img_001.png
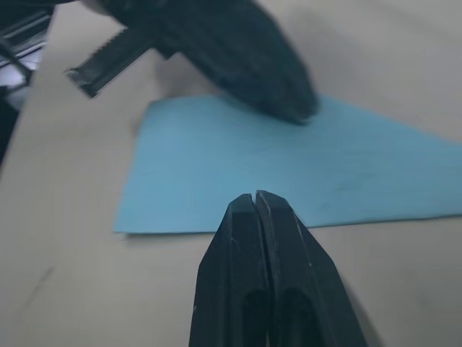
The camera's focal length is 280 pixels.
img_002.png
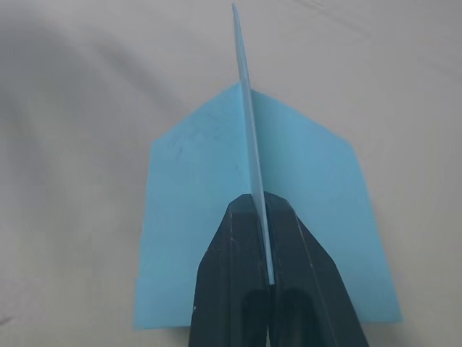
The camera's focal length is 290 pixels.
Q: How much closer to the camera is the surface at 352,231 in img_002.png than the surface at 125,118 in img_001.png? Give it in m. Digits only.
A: 0.041
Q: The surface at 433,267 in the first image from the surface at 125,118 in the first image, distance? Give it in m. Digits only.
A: 0.147
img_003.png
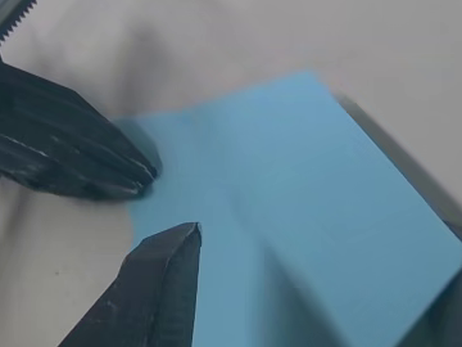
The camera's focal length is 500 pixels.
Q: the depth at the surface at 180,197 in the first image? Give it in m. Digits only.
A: 0.114
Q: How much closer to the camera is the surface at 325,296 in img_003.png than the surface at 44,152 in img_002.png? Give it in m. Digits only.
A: 0.058
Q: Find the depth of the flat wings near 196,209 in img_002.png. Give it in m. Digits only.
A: 0.114
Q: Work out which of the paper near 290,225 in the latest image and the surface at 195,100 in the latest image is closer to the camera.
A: paper near 290,225 in the latest image
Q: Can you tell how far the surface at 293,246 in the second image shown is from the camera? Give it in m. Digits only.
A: 0.068
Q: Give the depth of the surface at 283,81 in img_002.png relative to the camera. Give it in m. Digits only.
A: 0.189
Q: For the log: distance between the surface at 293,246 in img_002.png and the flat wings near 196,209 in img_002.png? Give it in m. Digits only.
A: 0.054
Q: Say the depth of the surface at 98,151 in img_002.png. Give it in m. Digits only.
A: 0.154
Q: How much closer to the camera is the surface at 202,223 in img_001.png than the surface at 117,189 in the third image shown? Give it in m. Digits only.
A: 0.058
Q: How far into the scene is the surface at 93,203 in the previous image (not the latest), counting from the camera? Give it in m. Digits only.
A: 0.135
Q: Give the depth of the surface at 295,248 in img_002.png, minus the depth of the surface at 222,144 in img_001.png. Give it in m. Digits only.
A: -0.057
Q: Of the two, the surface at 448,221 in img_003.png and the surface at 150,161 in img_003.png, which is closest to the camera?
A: surface at 448,221 in img_003.png
